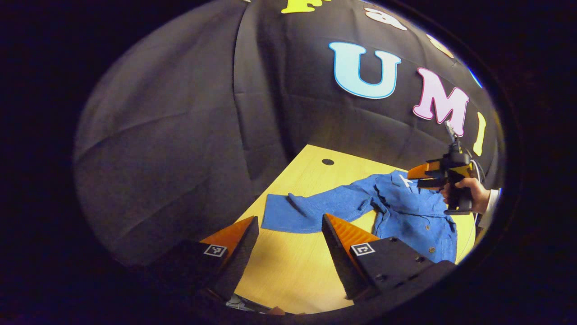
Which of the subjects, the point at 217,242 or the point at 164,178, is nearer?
the point at 217,242

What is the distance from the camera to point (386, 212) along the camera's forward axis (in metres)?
0.313

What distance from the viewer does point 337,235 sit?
3.88 inches

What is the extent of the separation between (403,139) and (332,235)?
0.702m

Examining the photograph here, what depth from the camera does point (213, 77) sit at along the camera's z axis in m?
0.437

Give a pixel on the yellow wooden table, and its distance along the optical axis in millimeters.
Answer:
(293, 271), 199 millimeters

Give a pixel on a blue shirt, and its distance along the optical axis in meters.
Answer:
(401, 211), 0.317 meters

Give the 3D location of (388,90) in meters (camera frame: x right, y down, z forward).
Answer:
(0.439, -0.376, 0.432)

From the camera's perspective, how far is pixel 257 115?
2.319ft

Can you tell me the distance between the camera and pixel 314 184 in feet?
1.516

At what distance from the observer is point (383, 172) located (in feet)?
1.841

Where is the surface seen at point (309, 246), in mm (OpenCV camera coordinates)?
(45, 189, 254)

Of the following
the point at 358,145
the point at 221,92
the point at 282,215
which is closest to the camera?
the point at 282,215

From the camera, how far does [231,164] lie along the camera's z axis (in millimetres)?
704

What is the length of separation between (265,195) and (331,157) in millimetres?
407

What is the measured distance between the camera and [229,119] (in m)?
0.602

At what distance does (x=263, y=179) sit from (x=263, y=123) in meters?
0.421

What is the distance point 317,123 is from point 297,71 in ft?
1.047
